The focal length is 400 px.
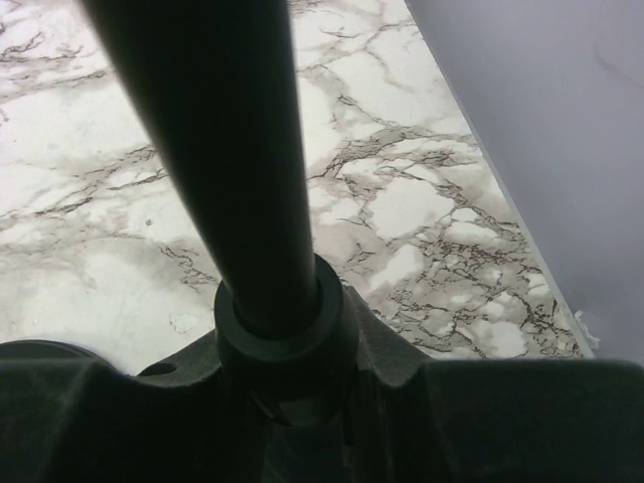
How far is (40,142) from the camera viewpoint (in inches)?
9.57

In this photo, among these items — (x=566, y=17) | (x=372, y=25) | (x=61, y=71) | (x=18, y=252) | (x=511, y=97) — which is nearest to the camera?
(x=18, y=252)

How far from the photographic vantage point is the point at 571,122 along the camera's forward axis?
0.251m

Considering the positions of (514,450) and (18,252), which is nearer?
(514,450)

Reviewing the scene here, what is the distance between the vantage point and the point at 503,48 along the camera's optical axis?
29.6 centimetres

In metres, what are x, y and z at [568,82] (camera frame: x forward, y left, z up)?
(0.249, -0.155, 0.103)

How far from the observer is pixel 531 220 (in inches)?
11.37

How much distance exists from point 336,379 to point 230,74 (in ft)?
0.224

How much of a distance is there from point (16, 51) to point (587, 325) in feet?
1.404

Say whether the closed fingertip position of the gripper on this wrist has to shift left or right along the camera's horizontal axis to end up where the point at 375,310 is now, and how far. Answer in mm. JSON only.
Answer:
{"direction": "right", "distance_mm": 35}

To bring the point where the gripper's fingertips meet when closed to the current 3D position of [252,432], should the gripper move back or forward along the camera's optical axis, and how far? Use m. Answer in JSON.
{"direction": "back", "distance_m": 0.063}

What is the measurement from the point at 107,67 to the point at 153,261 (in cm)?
15.6

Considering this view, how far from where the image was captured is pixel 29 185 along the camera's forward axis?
9.05 inches

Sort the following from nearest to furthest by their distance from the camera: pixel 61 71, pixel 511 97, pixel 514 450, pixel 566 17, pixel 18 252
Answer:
pixel 514 450
pixel 18 252
pixel 566 17
pixel 61 71
pixel 511 97

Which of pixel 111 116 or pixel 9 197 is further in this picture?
pixel 111 116

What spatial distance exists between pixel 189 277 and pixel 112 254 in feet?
0.149

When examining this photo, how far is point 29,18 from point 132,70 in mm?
356

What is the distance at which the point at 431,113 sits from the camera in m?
0.292

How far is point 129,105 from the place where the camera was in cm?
26.3

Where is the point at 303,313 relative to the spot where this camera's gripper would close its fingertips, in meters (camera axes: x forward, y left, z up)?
(-0.075, -0.002, 0.007)

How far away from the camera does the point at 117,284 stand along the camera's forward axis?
21.2 cm

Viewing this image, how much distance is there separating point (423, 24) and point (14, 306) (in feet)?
1.336

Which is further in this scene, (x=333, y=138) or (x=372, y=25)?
(x=372, y=25)

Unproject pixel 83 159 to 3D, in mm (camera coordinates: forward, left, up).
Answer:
(241, 149, 52)

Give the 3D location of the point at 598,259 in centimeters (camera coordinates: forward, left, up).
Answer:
(24.6, -17.2, -1.0)

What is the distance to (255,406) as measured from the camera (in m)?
0.090

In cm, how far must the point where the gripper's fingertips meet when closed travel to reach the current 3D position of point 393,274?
9.6
